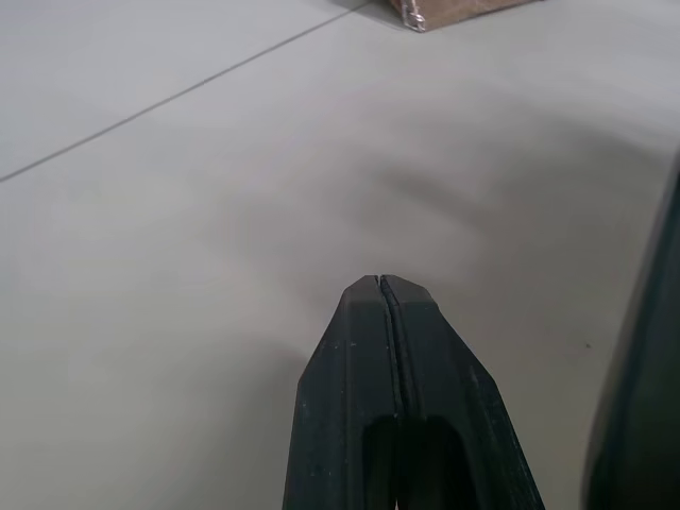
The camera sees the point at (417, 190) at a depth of 16.3 cm.
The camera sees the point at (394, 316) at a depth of 7.2 cm.
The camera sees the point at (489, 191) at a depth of 16.5 cm.
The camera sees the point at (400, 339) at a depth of 6.7 cm.
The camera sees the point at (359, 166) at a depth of 17.1 cm.
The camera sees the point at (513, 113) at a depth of 20.7 cm.
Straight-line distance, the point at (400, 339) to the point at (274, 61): 20.7 cm.
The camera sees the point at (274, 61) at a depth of 22.9 cm.
